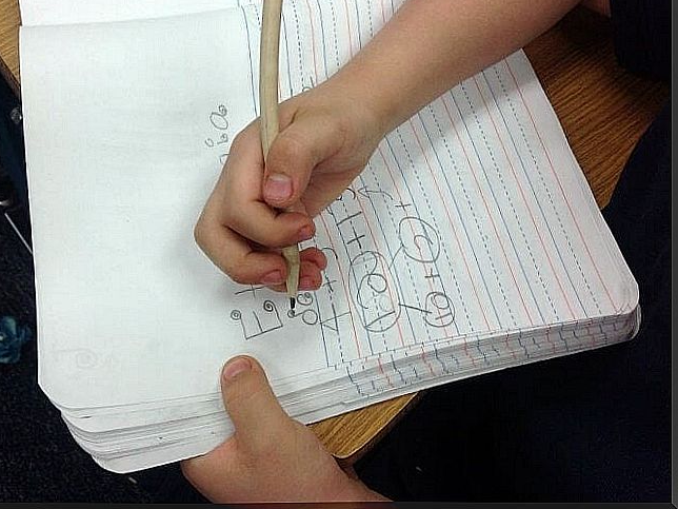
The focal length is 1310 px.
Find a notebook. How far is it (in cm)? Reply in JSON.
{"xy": [173, 119], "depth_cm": 55.6}
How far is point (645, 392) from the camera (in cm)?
57.5
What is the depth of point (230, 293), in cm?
53.1
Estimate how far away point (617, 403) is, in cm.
58.5
